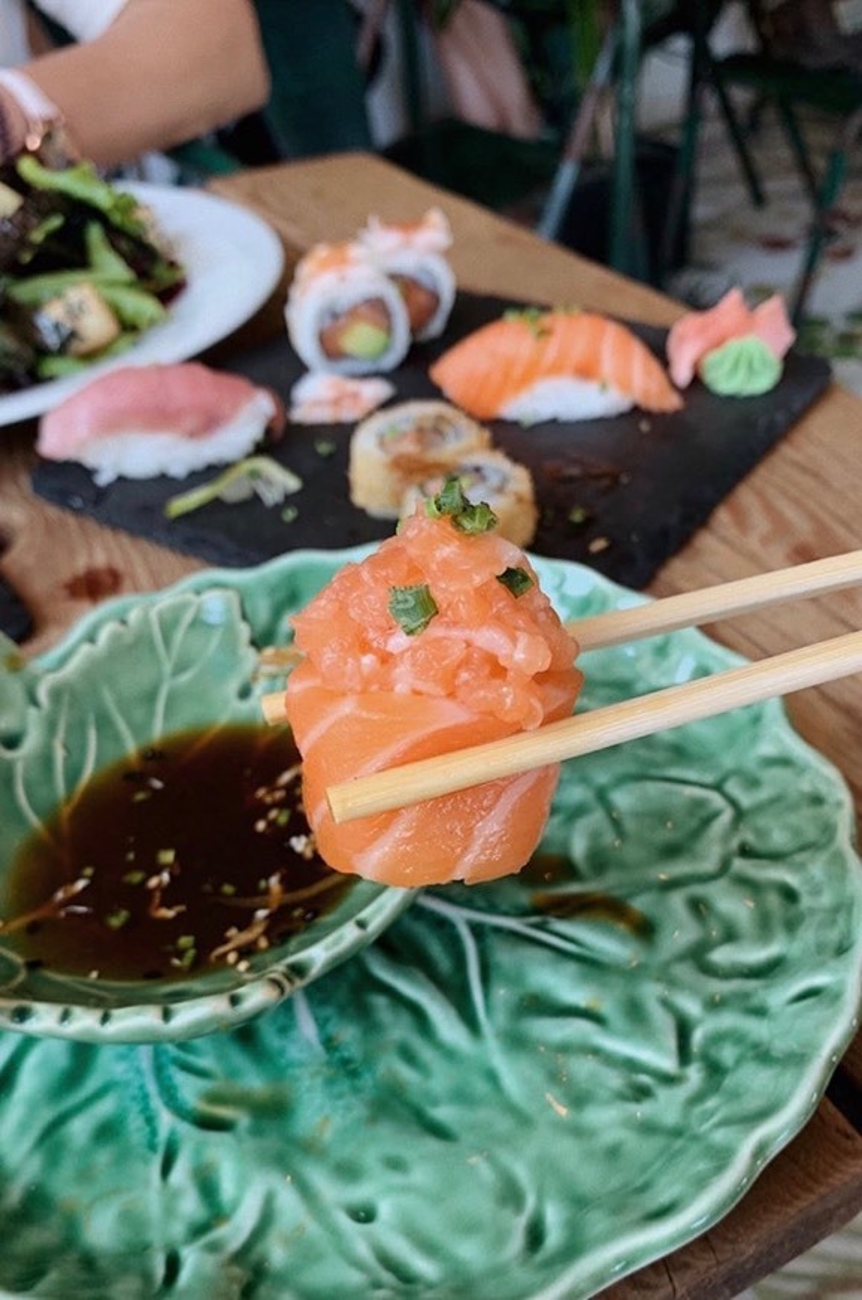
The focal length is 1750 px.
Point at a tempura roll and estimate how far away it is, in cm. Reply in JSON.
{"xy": [407, 452], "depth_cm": 50.3}
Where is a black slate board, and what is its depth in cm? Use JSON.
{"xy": [565, 466], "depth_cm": 51.7}
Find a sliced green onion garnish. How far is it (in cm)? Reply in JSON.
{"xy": [239, 486], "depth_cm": 51.8}
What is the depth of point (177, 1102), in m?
0.35
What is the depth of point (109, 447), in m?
0.52
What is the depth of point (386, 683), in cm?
33.4
